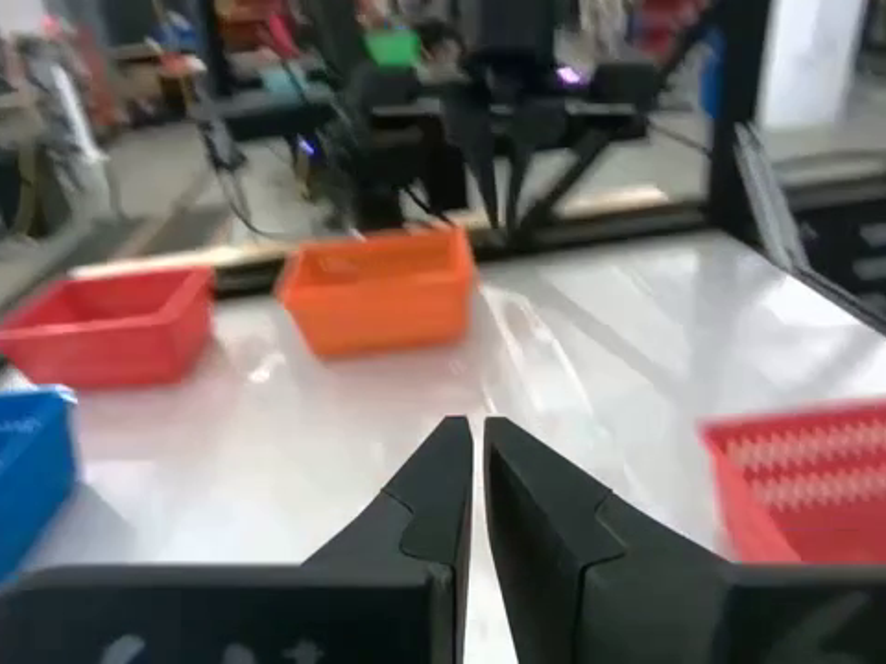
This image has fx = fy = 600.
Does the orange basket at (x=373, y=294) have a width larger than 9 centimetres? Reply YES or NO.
YES

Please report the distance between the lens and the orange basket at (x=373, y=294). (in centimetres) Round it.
46 centimetres

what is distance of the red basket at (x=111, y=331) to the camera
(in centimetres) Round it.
45 centimetres

